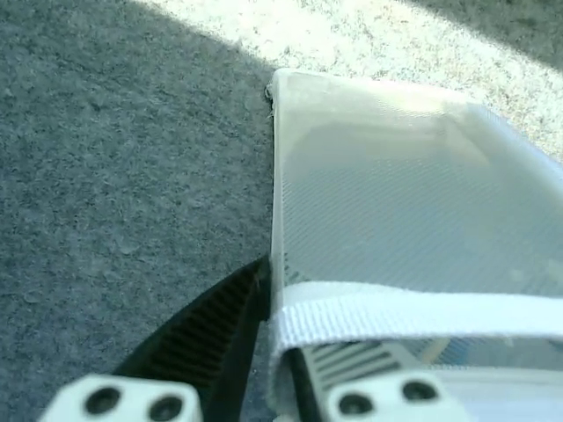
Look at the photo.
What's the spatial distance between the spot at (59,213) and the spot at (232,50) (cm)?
roughly 16 cm

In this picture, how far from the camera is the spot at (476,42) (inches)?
roughly 12 in

